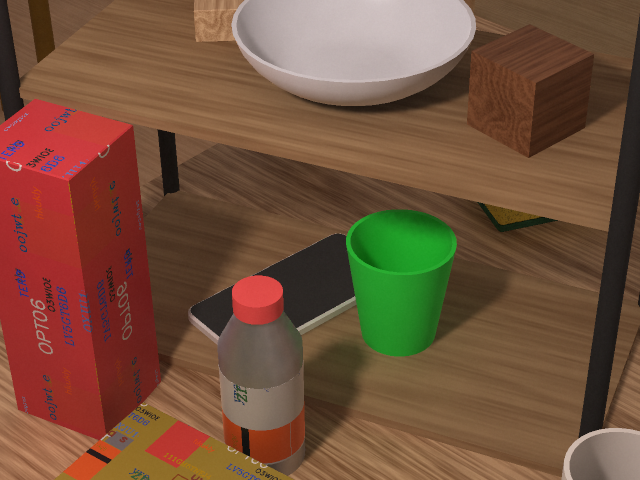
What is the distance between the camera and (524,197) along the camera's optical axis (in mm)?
744

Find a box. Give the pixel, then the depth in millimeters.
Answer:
(74, 269), 792 millimeters

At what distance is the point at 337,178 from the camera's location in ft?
3.674

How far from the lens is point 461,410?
0.886 meters

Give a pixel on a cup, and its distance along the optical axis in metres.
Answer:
(400, 297), 0.888 metres

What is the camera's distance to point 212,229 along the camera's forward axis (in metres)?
1.052

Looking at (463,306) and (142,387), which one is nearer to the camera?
(142,387)

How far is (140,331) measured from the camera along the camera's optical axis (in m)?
0.874

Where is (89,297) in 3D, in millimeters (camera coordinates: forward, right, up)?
(805, -138, -34)

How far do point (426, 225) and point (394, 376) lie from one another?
10.6 centimetres

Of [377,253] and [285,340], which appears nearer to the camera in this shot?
[285,340]

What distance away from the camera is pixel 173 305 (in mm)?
977

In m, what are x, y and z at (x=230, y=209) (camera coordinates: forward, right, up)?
(1.074, -0.072, 0.024)

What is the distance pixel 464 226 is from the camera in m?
1.063

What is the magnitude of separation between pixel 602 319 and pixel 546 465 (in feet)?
0.438

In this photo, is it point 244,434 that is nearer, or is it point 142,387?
point 244,434

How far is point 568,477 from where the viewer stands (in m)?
0.714

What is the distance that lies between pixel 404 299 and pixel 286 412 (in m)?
0.123

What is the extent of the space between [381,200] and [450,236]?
19.2cm
